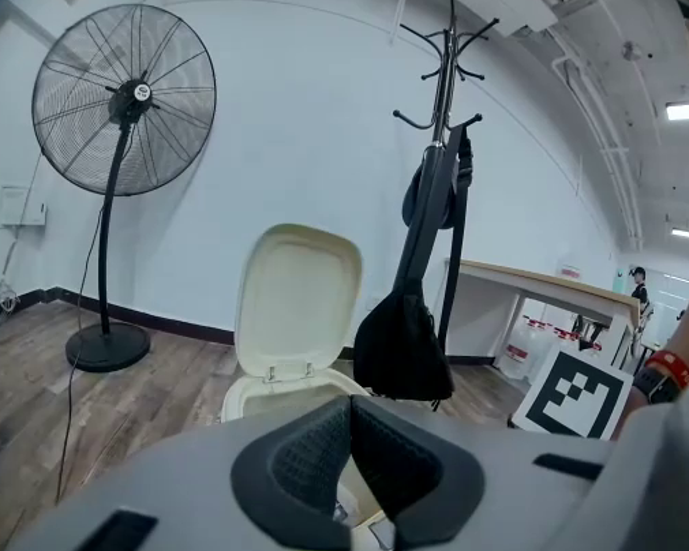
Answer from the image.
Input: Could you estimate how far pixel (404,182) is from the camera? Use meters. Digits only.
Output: 1.194
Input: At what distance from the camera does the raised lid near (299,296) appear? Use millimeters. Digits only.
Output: 313
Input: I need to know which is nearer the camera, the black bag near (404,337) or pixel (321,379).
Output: pixel (321,379)
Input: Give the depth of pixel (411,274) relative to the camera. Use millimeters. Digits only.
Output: 479
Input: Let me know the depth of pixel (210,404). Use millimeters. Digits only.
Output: 683
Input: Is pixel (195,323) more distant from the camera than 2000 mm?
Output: no
